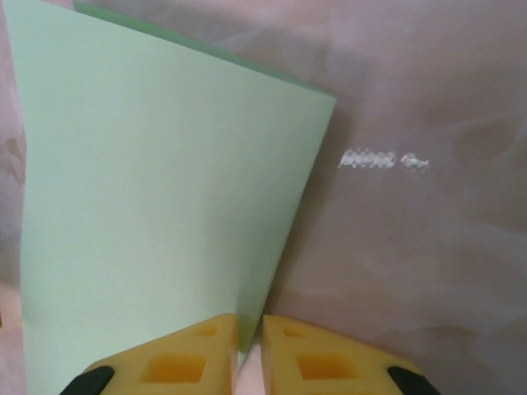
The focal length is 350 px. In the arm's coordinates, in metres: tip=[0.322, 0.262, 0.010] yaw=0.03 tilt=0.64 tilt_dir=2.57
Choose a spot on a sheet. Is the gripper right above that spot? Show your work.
Sheet: at (144, 185)
Where the gripper would land: (252, 329)
Offset right in the picture ≈ -0.037 m
Offset up in the picture ≈ 0.037 m
Picture right, in the arm's axes = (cos(yaw), sin(yaw)) = (cos(0.03), sin(0.03)) = (1.000, 0.030)
Picture up, in the arm's axes = (-sin(yaw), cos(yaw)) = (-0.030, 1.000)
Move = offset right · picture right + offset up · picture up = -0.037 · (1.000, 0.030) + 0.037 · (-0.030, 1.000) = (-0.038, 0.036) m
Target = tip + move = (0.322, 0.262) + (-0.038, 0.036) = (0.284, 0.298) m
Length of the move = √((-0.038)² + 0.036²) = 0.052 m
Lined up (within 0.02 m)? 0.052 ≥ 0.02, so no
